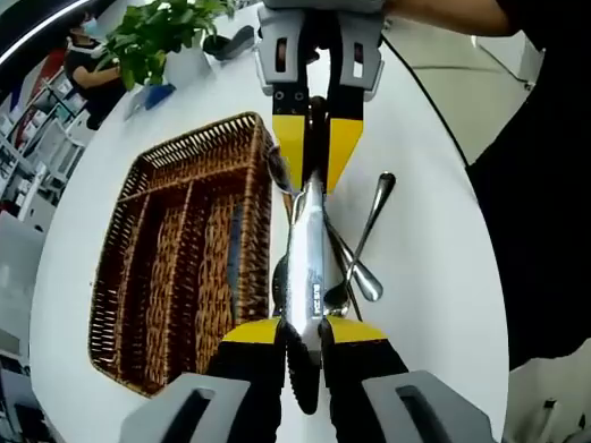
- Which of these is closer to the viewer: the point at (230, 131) or the white counter at (425, 267)? Answer in a sentence.
- Weighing the point at (230, 131) against the white counter at (425, 267) for camera distance, the nearer is the white counter at (425, 267).
- Which object has the greater depth, the wicker tray at (142, 279) or the potted plant at (161, 35)? Answer in a sentence.
- Given the wicker tray at (142, 279) and the potted plant at (161, 35), the farther one from the lens is the potted plant.
- How far does the camera sit from the spoon at (368, 236)? Round it. Answer in a sentence.
- The spoon at (368, 236) has a depth from the camera of 23 centimeters.
- Work out whether the point at (191, 87) or the point at (101, 141) is the more distant one. Answer in a sentence.
- Measured from the camera, the farther of the point at (191, 87) and the point at (101, 141) is the point at (101, 141).
- At what distance from the camera does the point at (435, 189) appear? Round it. Answer in a sentence.
- From the viewpoint of this photo, the point at (435, 189) is 23 centimeters away.
